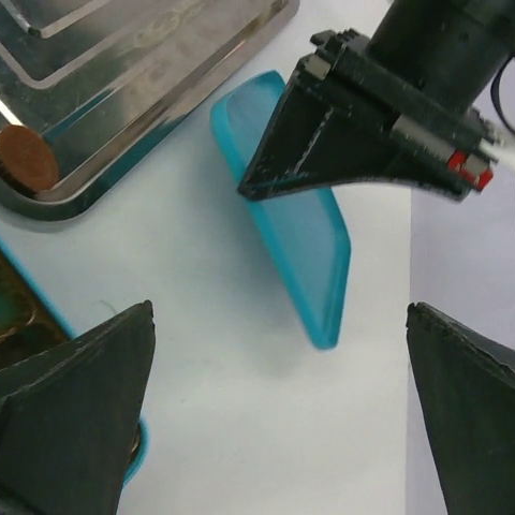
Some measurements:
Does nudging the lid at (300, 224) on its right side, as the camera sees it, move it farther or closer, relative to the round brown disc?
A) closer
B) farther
A)
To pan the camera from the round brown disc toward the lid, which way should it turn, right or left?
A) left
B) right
B)
